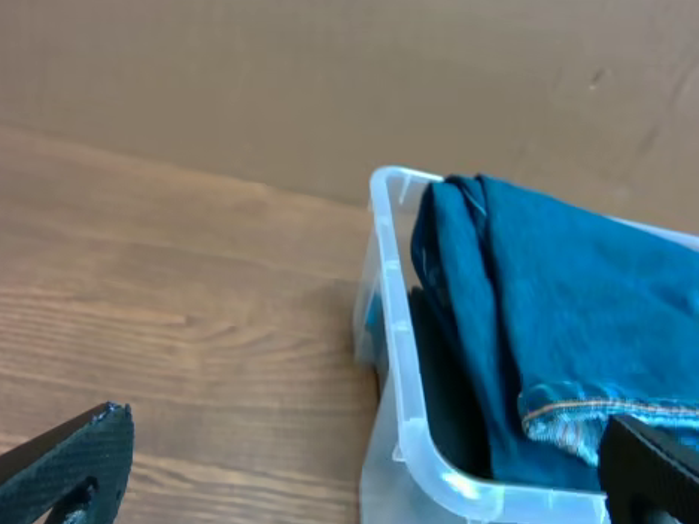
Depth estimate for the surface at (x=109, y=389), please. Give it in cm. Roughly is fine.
Approximately 32 cm
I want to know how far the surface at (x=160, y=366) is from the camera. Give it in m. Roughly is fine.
Approximately 0.35 m
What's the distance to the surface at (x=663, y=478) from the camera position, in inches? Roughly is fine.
Approximately 3 in
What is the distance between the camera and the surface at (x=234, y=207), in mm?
Approximately 540 mm
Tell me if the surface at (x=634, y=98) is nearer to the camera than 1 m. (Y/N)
Y
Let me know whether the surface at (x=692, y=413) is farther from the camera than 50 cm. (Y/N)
N
